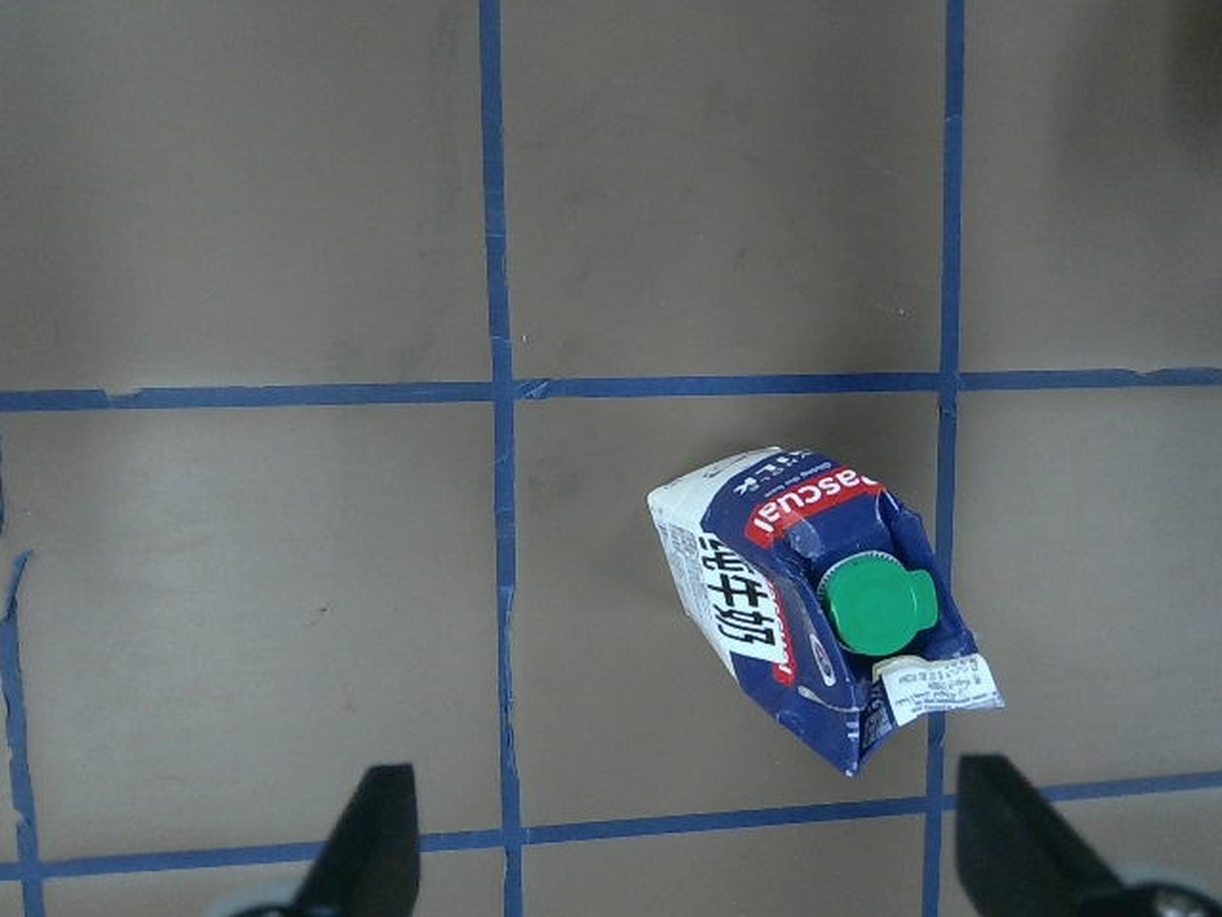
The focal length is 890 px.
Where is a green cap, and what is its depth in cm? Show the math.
Location: (875, 600)
Edges: (835, 623), (929, 576)
Apparent size = sqrt((929 - 835)^2 + (623 - 576)^2) = 105 px
True size: about 3.4 cm
Distance from the camera = focal length * true size / apparent size = 890 * 3.4 / 105 = 28.8 cm
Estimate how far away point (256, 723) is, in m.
0.457
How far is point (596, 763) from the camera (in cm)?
48.1
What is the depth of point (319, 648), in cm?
45.6
